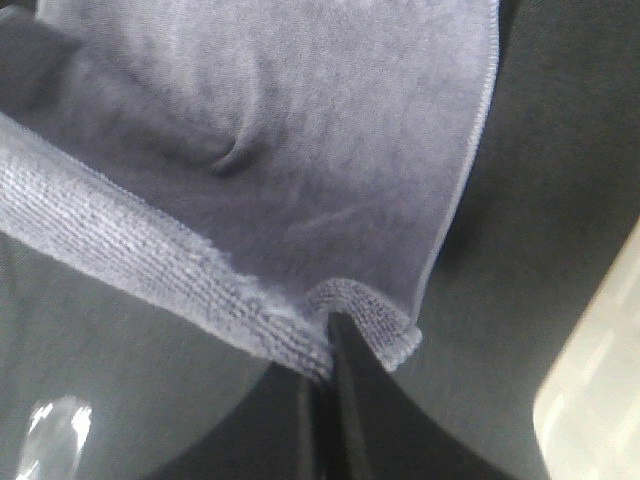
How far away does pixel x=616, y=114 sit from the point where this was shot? Looks like 29.7 cm.
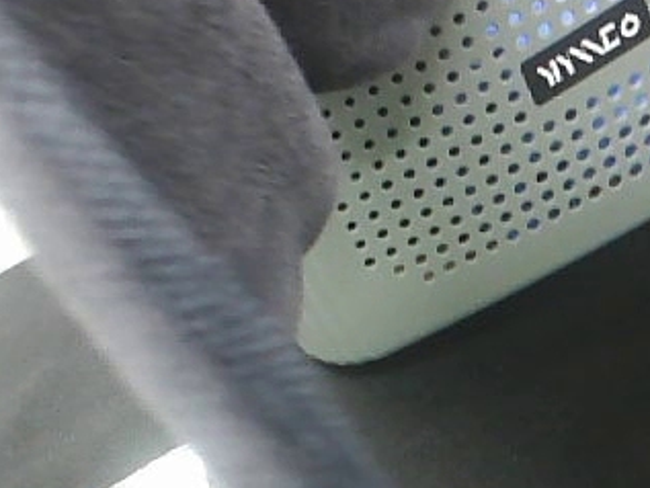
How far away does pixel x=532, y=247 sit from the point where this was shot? Looks like 42.7 cm.
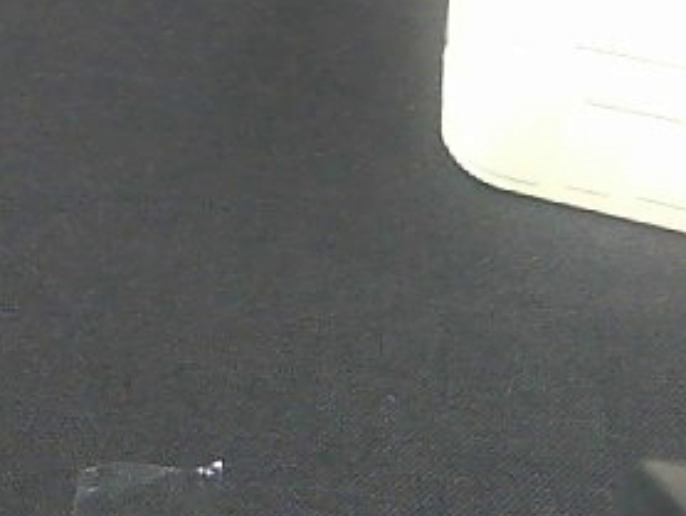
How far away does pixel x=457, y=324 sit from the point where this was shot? Looks like 41.9 cm.
